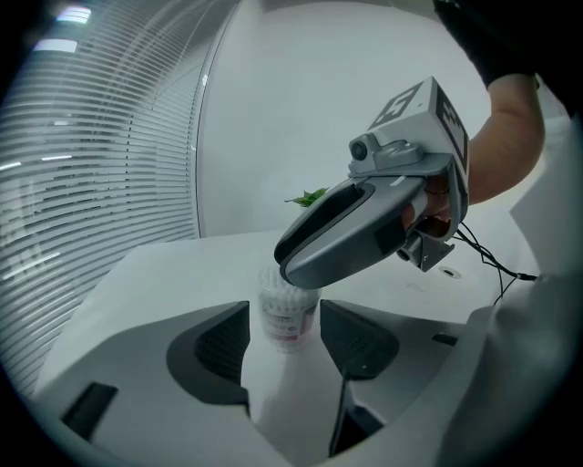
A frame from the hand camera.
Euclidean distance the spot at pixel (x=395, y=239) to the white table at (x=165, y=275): 34 cm
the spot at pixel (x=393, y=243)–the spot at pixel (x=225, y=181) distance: 78 cm
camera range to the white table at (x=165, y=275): 20 cm
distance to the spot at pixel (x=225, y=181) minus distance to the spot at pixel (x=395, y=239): 59 cm
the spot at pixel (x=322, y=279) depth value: 9 cm
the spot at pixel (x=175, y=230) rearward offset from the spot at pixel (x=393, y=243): 40 cm
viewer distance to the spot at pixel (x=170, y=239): 46 cm
